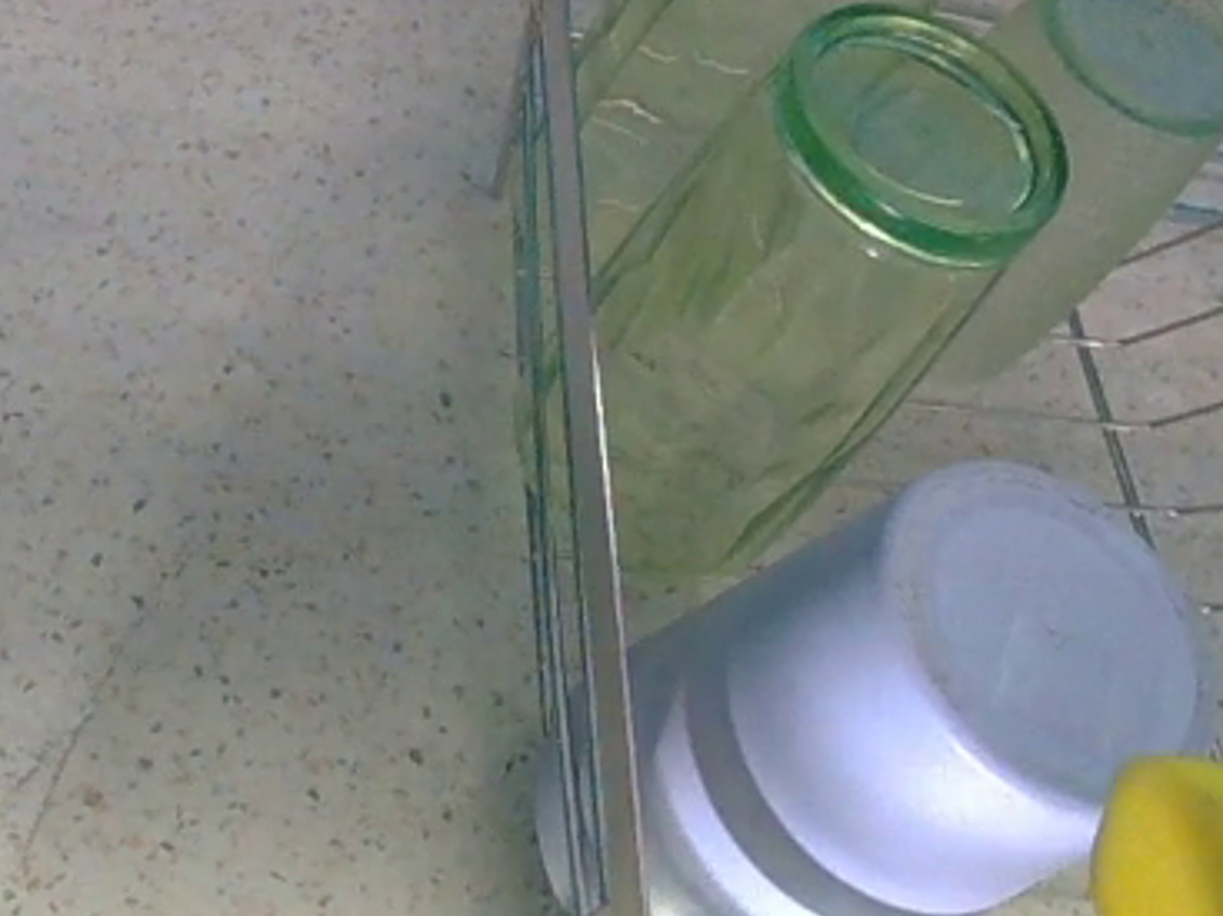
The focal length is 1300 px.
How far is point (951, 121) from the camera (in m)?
0.250
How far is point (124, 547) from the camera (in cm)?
33.6
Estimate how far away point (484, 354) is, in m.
0.396
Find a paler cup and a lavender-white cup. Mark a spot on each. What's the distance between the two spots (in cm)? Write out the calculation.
Paler cup: pixel (1108, 118), depth ≈ 31.9 cm
Lavender-white cup: pixel (924, 717), depth ≈ 19.4 cm
Offset across the image ≈ 14.7 cm
Depth offset = 31.9 - 19.4 = 12.5 cm
Straight-line distance = √(offset across the image² + depth offset²) = √(14.7² + 12.5²) = 19.3 cm
